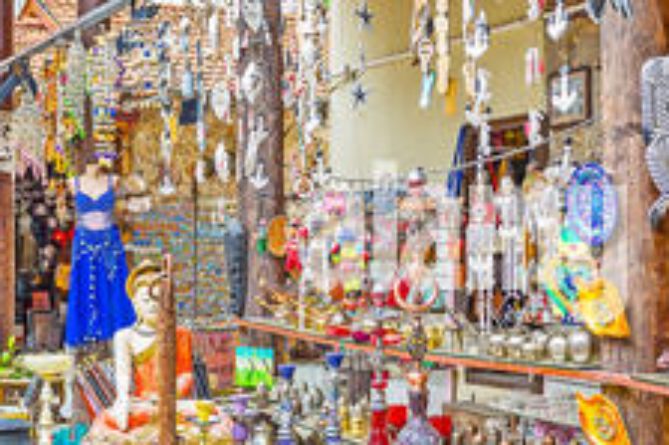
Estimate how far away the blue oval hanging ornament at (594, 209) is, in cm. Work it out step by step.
Edges: (593, 161), (593, 247)
Real size ≈ 27.6 cm
Size in pixels = 247 − 161 = 86 px
Focal length ≈ 1150 px
Distance from the camera = focal length × real size ÷ size in pixels = 1150 × 27.6 ÷ 86 = 369.1 cm
